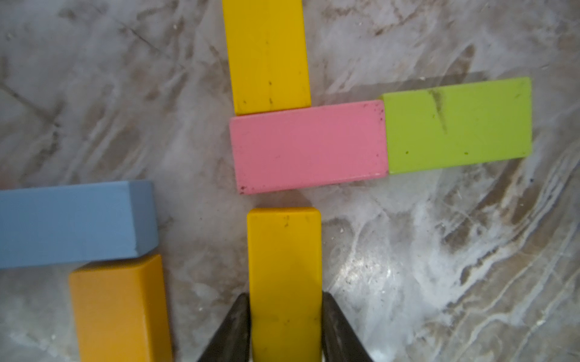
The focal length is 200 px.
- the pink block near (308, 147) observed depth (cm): 8
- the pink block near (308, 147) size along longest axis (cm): 6
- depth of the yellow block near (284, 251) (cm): 8
